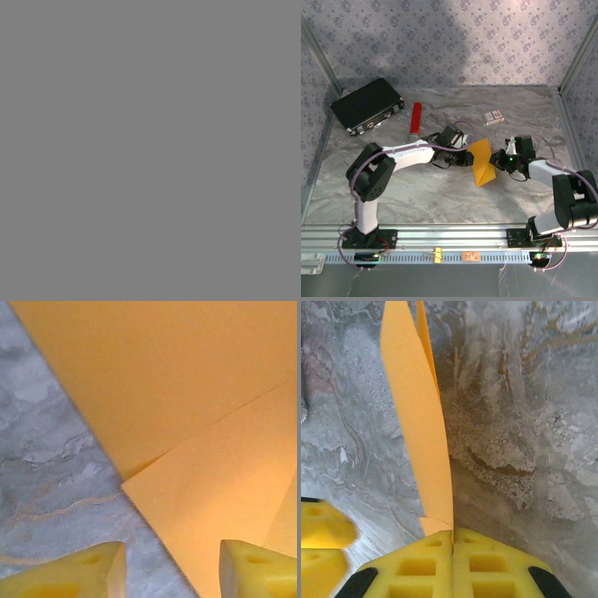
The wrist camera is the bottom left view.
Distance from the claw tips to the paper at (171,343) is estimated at 0.074 m.
